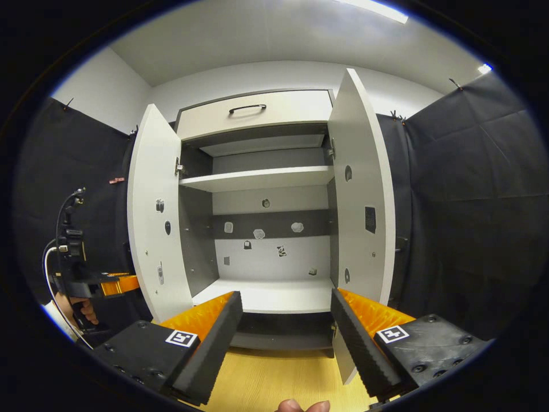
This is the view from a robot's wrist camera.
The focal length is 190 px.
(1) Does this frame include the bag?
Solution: no
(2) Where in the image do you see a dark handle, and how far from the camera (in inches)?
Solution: (247, 107), 18.0 inches
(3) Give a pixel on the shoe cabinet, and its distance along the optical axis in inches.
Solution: (258, 178), 21.1 inches
